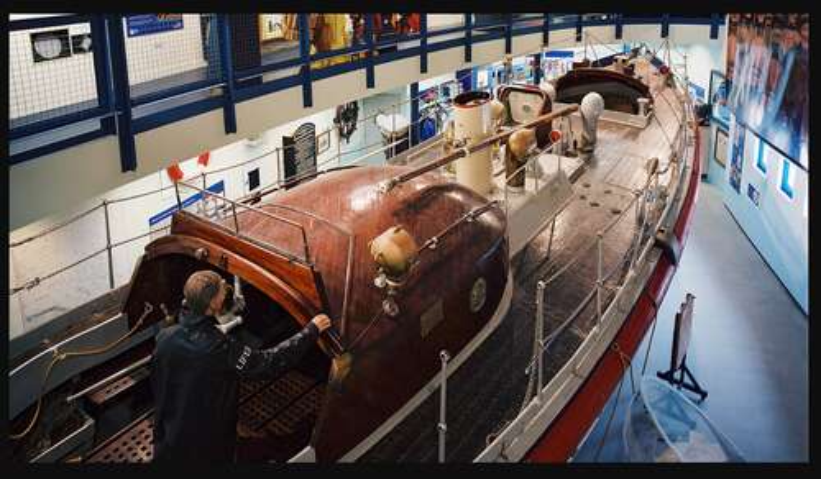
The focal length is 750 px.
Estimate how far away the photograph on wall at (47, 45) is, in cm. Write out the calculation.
Edge pixels: (31, 48), (70, 42)
Real span ≈ 29.7 cm
Span in the image = √((70 − 31)² + (48 − 42)²) = 39 px
Depth = focal length × real span ÷ span in the image = 750 × 29.7 ÷ 39 = 571.2 cm
